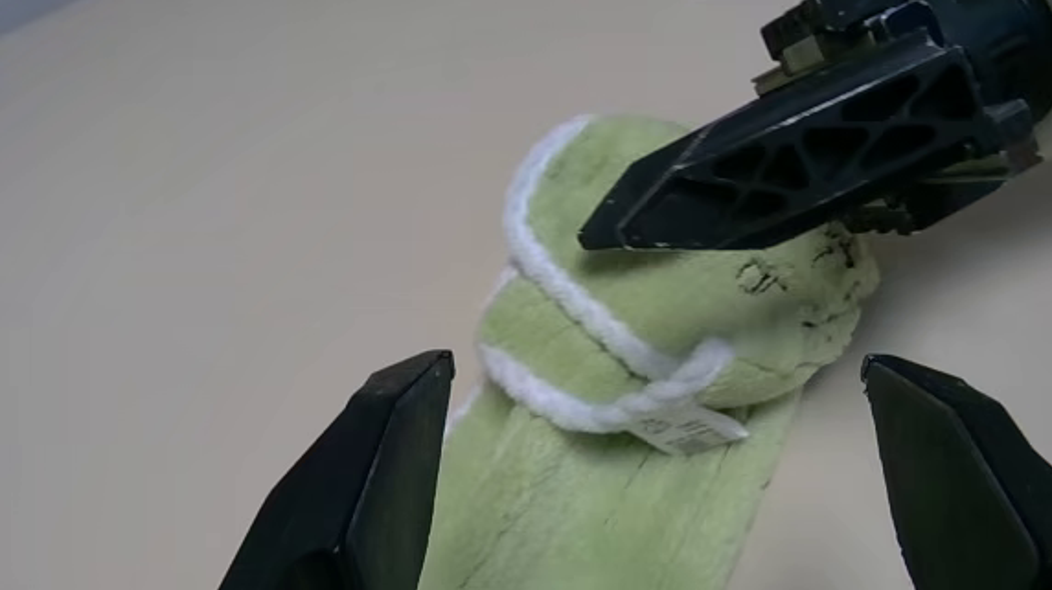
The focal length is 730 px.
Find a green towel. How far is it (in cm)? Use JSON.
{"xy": [578, 532], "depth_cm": 21.6}
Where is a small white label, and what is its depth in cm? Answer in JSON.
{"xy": [685, 431], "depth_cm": 22.3}
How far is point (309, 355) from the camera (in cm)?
31.1
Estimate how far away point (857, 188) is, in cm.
16.6
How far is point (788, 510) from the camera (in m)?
0.219
